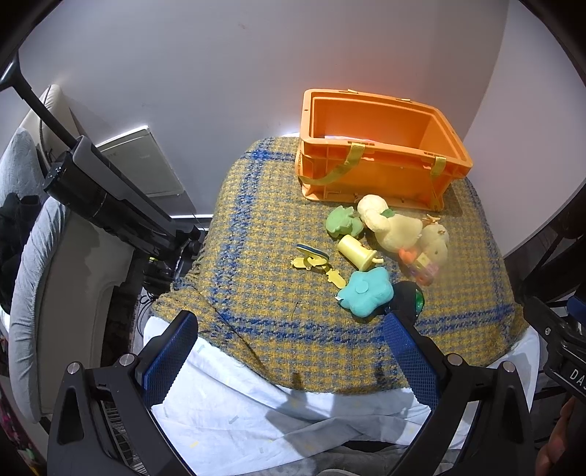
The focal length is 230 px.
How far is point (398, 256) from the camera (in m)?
0.347
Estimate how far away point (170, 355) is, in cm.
7.7
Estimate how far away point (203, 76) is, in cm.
36.5
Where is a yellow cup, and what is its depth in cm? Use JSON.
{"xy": [361, 256], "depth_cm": 32.2}
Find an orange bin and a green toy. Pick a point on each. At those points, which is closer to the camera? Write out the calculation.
Orange bin: at (397, 149), depth ≈ 27.7 cm
Green toy: at (340, 222), depth ≈ 35.4 cm
Depths: 27.7 < 35.4
Closer: orange bin
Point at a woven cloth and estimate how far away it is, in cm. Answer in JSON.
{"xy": [271, 314], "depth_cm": 31.7}
